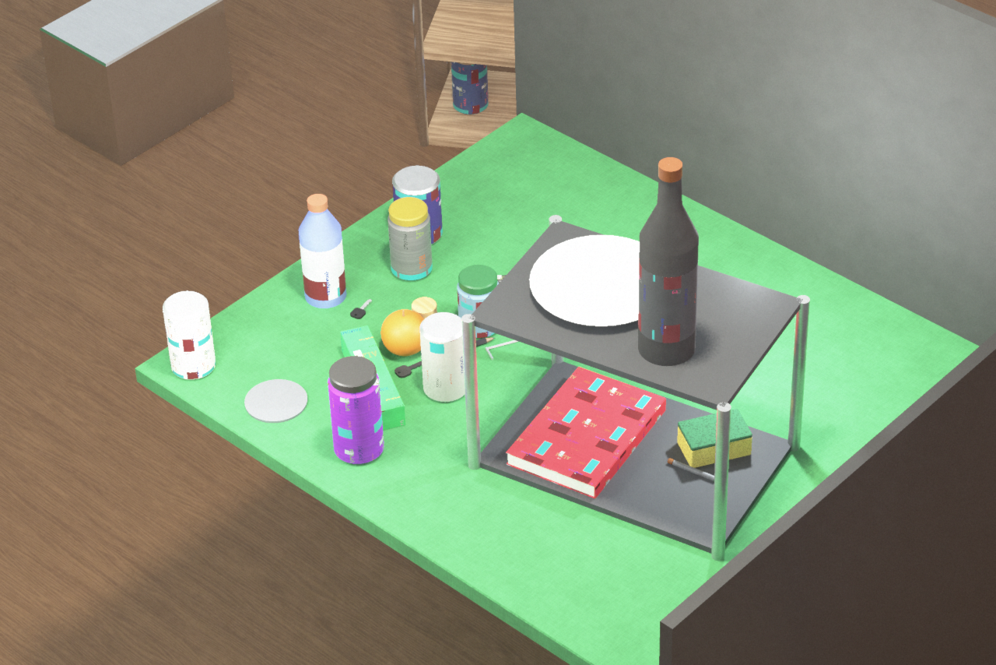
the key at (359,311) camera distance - 3.91 m
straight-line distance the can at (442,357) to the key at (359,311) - 0.26 m
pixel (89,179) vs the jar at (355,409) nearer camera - the jar at (355,409)
